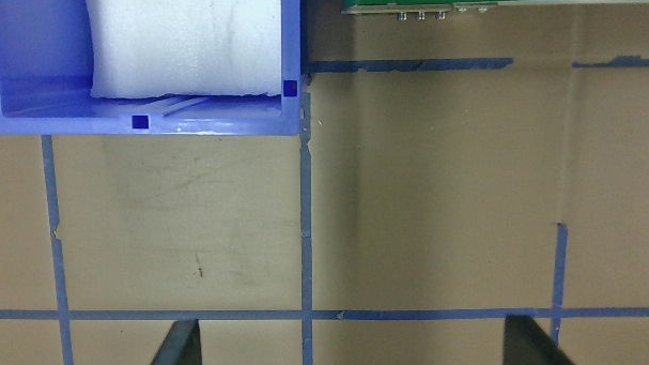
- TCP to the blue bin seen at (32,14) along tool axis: 0.200 m
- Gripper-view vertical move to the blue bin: Up
